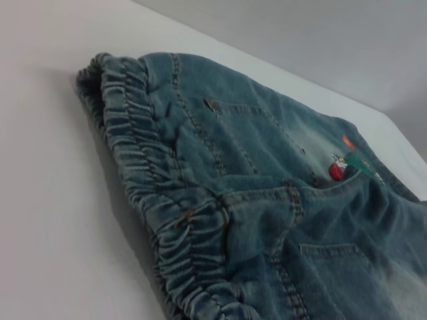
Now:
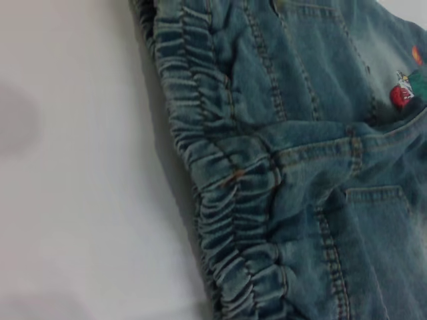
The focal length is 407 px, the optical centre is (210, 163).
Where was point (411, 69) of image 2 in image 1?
[345, 152]
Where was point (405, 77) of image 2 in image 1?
[341, 159]
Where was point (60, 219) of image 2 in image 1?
[53, 307]
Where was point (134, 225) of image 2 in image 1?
[122, 306]
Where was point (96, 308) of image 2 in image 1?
out of view
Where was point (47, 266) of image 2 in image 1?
out of view
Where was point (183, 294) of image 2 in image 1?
out of view
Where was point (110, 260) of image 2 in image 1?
out of view
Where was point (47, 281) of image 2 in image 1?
out of view
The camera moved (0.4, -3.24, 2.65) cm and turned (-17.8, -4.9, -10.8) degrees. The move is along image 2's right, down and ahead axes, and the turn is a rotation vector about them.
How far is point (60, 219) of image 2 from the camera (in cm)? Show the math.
Match in image 1: (53, 307)
Lens distortion: small
Without the rotation = (53, 307) rotated by (17.8, 4.9, 10.8) degrees = (87, 148)
Disparity in y = 148 - 219 = -71 px
Pixels from centre = 148 - 163 = -15 px
Depth = (focal length · move down - pixels from centre · move ahead) / disparity = (407 · (-3.24) - (-15) · 2.65) / (-71) = (-1318.68 - (-39.75)) / (-71) = -1278.93 / (-71) = 18.0 cm
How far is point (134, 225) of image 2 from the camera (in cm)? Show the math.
Match in image 1: (122, 306)
Lens distortion: small
Without the rotation = (122, 306) rotated by (17.8, 4.9, 10.8) degrees = (149, 159)
Disparity in y = 159 - 225 = -66 px
Pixels from centre = 159 - 163 = -4 px
Depth = (focal length · move down - pixels from centre · move ahead) / disparity = (407 · (-3.24) - (-4) · 2.65) / (-66) = (-1318.68 - (-10.6)) / (-66) = -1308.08 / (-66) = 19.8 cm
